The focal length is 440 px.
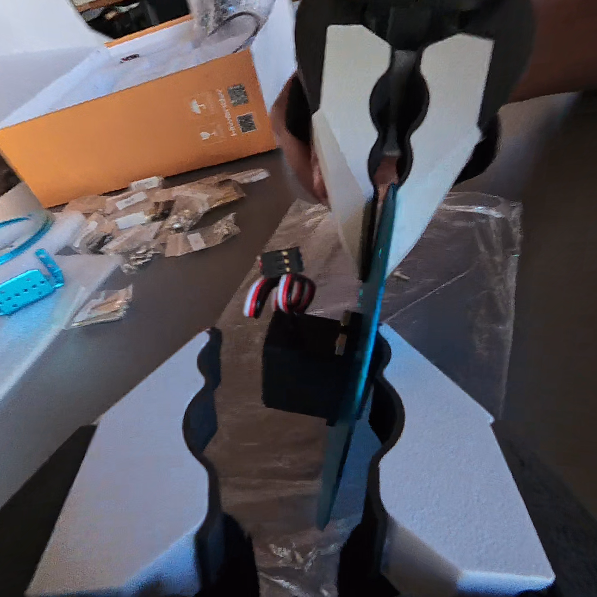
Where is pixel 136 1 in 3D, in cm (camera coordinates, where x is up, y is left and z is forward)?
(163.5, 91.9, 283.5)

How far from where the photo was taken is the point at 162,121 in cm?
46.1

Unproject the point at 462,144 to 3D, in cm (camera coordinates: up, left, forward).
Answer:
(5.1, -5.8, 16.6)

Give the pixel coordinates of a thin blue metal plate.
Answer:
(365,357)

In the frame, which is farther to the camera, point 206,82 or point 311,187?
point 206,82

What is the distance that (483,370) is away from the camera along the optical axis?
0.683 ft

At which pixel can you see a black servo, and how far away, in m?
[303, 374], 0.150 m

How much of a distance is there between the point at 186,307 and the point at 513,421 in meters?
0.219

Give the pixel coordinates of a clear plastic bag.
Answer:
(455, 278)

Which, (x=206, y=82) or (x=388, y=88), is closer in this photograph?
(x=388, y=88)

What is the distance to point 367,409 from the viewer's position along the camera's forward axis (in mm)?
205

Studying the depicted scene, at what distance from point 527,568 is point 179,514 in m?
0.055

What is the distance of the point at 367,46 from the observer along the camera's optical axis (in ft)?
0.610

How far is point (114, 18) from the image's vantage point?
9.980ft

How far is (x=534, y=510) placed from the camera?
0.069 meters

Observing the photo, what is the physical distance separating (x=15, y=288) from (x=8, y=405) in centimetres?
10.9

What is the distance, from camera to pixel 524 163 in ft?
1.108

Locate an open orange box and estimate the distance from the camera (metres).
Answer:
[128, 137], 0.472 metres

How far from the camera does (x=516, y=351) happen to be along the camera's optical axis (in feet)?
0.695

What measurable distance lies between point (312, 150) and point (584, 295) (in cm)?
15.7
